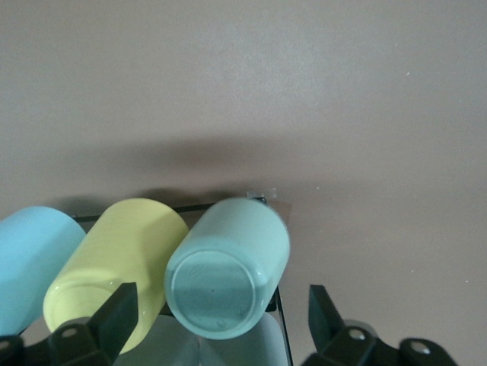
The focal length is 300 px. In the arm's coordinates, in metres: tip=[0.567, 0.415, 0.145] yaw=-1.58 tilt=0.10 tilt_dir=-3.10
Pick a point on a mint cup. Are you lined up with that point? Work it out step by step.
Mint cup: at (227, 277)
Spot straight below the gripper: (226, 291)
Gap right in the image ≈ 0.001 m
Gap up in the image ≈ 0.009 m
Image right, in the arm's axes = (cos(yaw), sin(yaw)) = (cos(-1.58), sin(-1.58)) = (-0.009, -1.000)
Image up, in the arm's axes = (-sin(yaw), cos(yaw)) = (1.000, -0.009)
Move = gap right · image right + gap up · image up = 0.001 · (-0.009, -1.000) + 0.009 · (1.000, -0.009) = (0.009, -0.001) m
Goal = tip + move = (0.567, 0.415) + (0.009, -0.001) = (0.576, 0.414) m
Length of the move = √(0.009² + (-0.001)²) = 0.009 m
Lined up (within 0.02 m)? 0.009 < 0.02, so yes
